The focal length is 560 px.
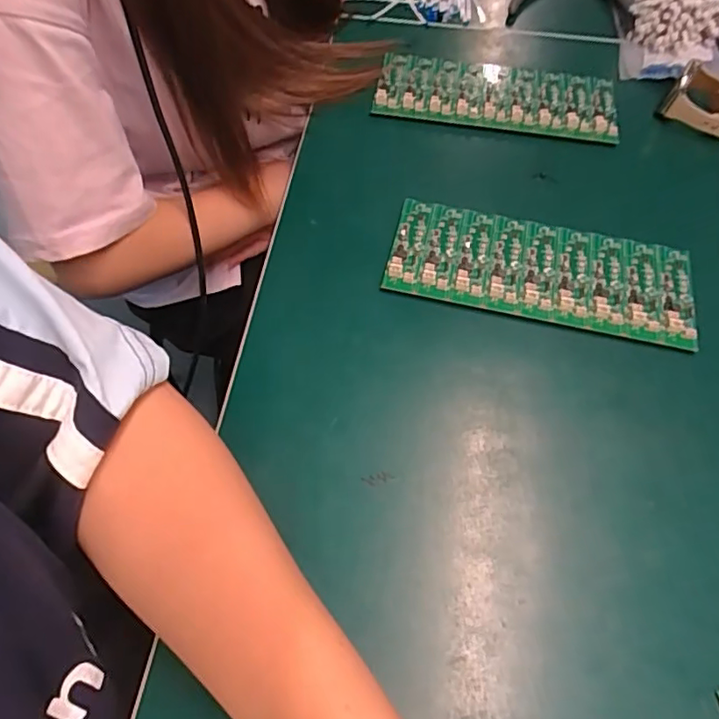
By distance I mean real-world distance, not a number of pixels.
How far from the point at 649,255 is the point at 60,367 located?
1.178ft

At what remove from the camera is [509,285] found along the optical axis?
36.2 centimetres

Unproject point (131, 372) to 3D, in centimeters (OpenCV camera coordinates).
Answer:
(-10.1, 0.6, 25.0)

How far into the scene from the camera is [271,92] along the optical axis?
0.451 meters

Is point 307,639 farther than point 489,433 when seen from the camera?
No

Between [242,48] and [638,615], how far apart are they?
1.488 ft

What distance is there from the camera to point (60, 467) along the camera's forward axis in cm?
22.1

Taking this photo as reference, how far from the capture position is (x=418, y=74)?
0.481 metres

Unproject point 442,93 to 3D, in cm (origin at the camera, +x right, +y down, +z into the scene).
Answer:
(6.9, -22.1, 46.9)

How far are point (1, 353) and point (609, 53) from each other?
550 millimetres

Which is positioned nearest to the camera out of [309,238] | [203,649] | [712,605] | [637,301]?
[203,649]

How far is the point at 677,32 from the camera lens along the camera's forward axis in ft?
1.621

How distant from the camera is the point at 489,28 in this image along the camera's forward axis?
21.24 inches

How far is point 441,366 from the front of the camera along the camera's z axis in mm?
334

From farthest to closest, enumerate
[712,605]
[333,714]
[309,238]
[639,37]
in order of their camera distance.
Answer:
1. [639,37]
2. [309,238]
3. [712,605]
4. [333,714]

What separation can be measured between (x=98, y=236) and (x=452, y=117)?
28.6cm

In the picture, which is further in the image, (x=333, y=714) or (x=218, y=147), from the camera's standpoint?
(x=218, y=147)

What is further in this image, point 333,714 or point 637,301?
point 637,301

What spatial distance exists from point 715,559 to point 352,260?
0.870 ft

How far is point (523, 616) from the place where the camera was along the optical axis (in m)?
0.267

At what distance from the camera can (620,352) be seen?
0.343m

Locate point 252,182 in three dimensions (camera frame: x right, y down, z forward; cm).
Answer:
(-9.6, -15.8, 50.3)

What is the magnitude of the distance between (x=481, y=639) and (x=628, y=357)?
0.614 ft
